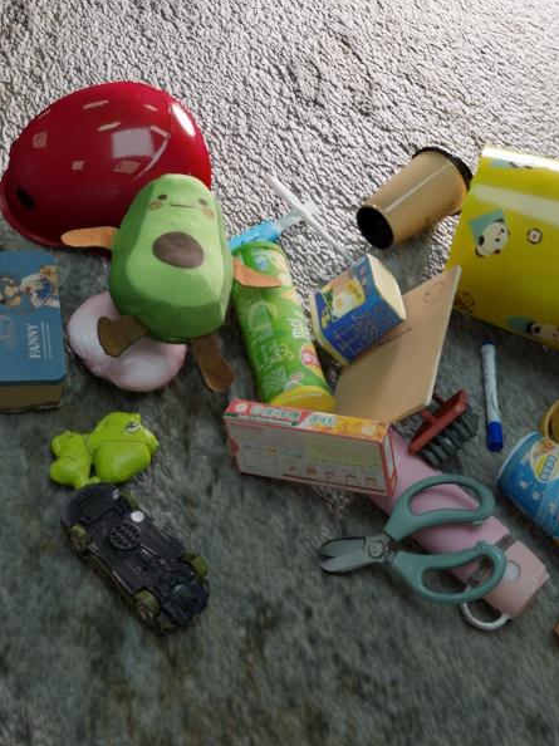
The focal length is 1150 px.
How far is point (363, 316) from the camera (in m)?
1.183
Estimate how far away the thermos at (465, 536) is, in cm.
108.1
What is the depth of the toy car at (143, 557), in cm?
100.6
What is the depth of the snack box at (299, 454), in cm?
106.6
